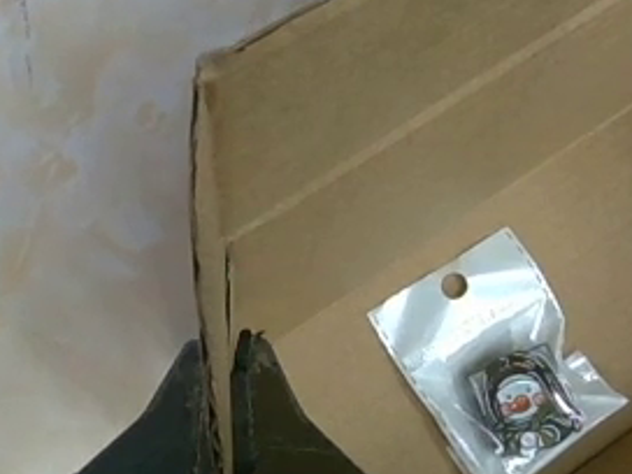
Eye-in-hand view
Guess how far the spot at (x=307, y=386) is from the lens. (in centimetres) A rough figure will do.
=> 25 centimetres
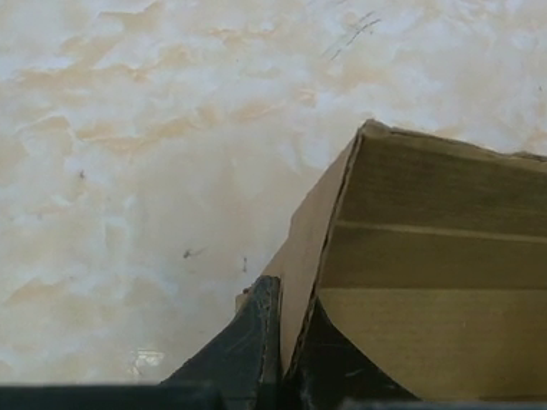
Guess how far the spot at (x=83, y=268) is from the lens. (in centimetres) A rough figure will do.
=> 22 centimetres
